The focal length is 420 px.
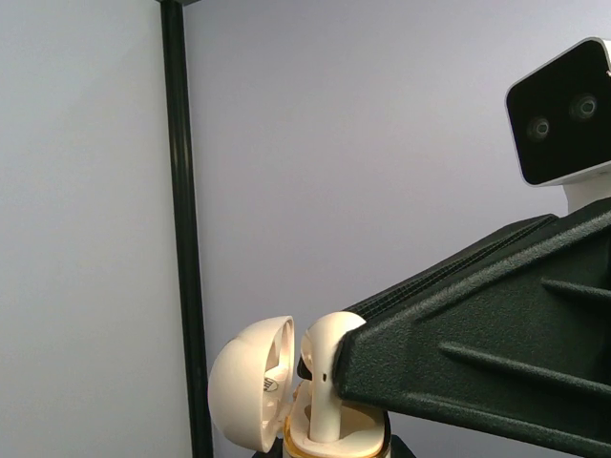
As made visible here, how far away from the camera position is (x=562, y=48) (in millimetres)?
494

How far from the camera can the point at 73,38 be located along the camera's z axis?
660mm

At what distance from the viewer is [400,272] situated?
61.9 centimetres

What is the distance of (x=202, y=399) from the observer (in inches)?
32.19

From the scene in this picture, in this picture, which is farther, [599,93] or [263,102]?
[263,102]

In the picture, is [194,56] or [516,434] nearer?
[516,434]

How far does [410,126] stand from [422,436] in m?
0.467

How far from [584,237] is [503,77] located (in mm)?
522

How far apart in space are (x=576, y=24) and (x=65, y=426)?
88.1cm

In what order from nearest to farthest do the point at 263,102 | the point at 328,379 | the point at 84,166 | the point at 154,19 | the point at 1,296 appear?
1. the point at 328,379
2. the point at 1,296
3. the point at 84,166
4. the point at 263,102
5. the point at 154,19

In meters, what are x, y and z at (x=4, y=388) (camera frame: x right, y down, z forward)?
(-0.390, 0.208, 0.561)

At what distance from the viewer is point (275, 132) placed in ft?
2.362

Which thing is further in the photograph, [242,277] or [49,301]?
[242,277]

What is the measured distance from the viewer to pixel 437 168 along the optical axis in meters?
0.583

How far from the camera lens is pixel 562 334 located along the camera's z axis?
0.305 feet

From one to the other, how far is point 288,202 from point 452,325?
63.5 centimetres

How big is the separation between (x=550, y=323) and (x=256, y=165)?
2.233 feet

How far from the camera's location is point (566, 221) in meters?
0.098

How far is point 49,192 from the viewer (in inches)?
24.42

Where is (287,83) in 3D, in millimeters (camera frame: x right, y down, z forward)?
(-29, -244, 702)

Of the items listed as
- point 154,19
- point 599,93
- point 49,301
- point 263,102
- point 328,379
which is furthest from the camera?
point 154,19

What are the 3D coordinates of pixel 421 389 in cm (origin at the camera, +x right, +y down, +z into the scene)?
(2.4, 3.3, 8.3)

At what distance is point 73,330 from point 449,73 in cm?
66.3
